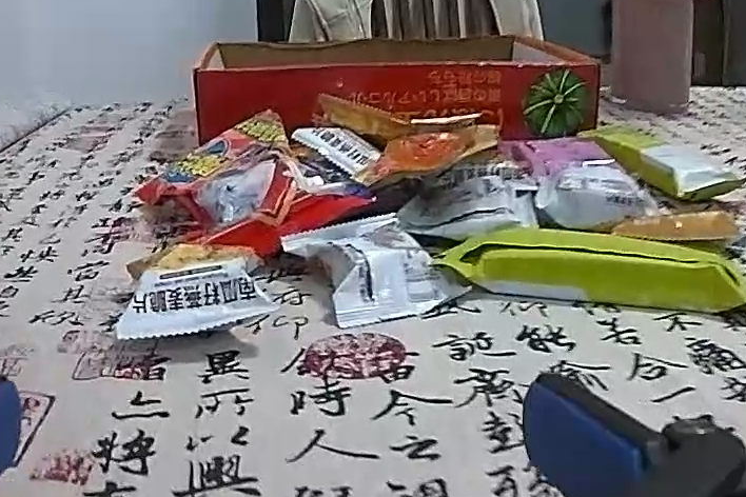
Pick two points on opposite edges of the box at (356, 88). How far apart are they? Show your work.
Real size ≈ 31.8 cm
Edges: (194, 89), (597, 87)
Apparent size = √((597 - 194)² + (89 - 87)²) = 403 px
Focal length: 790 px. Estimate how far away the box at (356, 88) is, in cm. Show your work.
Depth = focal length × real size / apparent size = 790 × 31.8 / 403 = 62.3 cm
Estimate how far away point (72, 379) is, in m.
0.284
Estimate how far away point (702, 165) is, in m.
0.452
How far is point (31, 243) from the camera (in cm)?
43.4
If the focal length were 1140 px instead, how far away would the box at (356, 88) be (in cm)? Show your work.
Depth = focal length × real size / apparent size = 1140 × 31.8 / 403 = 90.0 cm
